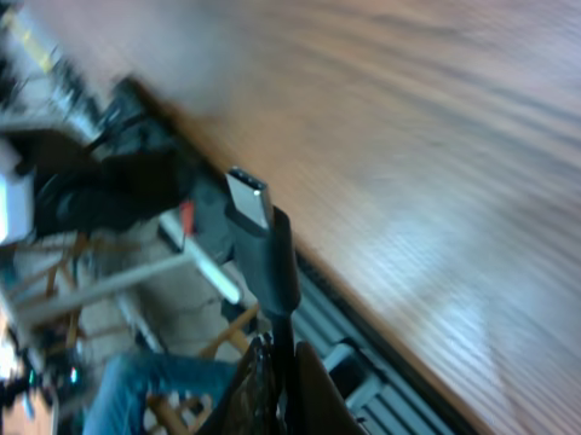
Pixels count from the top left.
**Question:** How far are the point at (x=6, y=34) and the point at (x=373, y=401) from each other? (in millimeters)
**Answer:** Approx. 3901 mm

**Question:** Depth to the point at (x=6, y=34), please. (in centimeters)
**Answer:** Approx. 304.5 cm

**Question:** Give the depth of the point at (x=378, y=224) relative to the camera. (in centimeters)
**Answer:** Approx. 28.7 cm

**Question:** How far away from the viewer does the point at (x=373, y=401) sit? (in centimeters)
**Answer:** Approx. 31.0 cm

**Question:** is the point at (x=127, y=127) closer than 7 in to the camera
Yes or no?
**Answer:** No

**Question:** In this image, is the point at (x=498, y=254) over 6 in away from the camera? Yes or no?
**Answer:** Yes

